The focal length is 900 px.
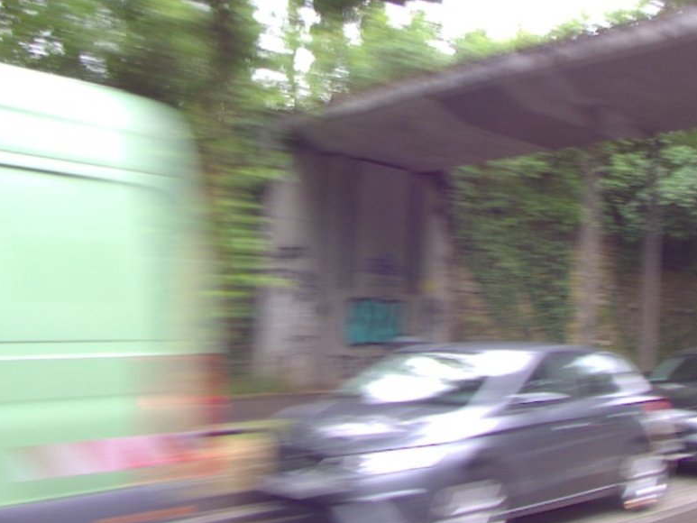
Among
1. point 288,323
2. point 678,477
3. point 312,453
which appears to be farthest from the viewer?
point 288,323

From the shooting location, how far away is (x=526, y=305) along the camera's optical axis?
2280 centimetres

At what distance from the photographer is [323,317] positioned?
663 inches

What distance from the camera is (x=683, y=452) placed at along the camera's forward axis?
9.92 m

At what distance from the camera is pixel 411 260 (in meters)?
18.6

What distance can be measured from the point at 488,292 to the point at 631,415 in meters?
13.9

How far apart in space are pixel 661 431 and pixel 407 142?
30.4 feet

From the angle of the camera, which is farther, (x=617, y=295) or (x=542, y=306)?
(x=617, y=295)

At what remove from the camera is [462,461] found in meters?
6.48

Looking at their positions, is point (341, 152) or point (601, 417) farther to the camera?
point (341, 152)

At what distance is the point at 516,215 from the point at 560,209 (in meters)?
1.68

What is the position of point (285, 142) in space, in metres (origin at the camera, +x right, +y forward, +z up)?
(-1.15, 16.24, 2.06)

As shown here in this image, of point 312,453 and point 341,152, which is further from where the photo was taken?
point 341,152

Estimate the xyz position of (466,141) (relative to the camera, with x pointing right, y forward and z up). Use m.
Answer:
(2.08, 16.51, 2.05)

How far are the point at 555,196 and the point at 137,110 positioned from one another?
67.0ft

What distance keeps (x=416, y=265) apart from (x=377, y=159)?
2.33m

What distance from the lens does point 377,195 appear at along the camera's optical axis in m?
17.7

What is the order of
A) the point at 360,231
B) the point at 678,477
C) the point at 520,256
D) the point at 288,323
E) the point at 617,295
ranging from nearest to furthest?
the point at 678,477
the point at 288,323
the point at 360,231
the point at 520,256
the point at 617,295

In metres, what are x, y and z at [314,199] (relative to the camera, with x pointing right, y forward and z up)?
(-0.66, 16.85, 1.09)

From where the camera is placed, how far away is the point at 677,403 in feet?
33.0

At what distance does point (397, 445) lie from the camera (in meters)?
5.92

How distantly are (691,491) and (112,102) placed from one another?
23.1 ft

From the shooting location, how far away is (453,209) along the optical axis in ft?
65.0
